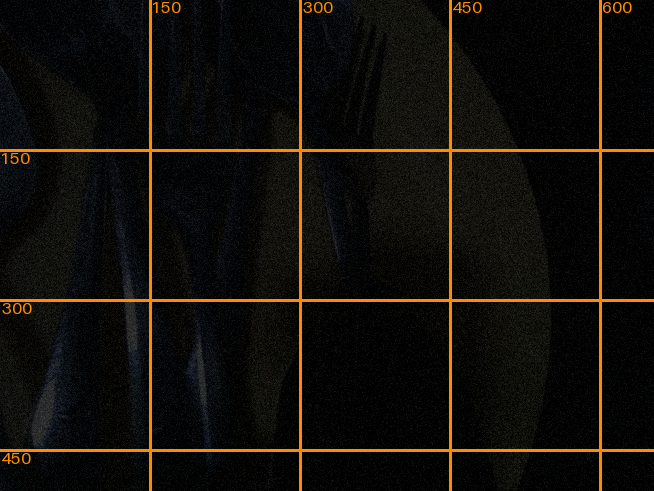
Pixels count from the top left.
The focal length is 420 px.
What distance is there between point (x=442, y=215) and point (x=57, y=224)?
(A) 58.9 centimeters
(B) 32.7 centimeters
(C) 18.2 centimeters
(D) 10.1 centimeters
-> D
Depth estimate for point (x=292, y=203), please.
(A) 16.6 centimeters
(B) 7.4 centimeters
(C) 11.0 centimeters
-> C
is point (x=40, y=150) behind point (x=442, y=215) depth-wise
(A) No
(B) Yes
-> A
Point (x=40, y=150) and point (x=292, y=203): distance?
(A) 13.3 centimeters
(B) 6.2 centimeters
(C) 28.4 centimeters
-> B
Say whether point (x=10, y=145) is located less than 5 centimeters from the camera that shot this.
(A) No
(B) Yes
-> A
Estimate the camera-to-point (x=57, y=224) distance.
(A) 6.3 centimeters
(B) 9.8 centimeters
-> B
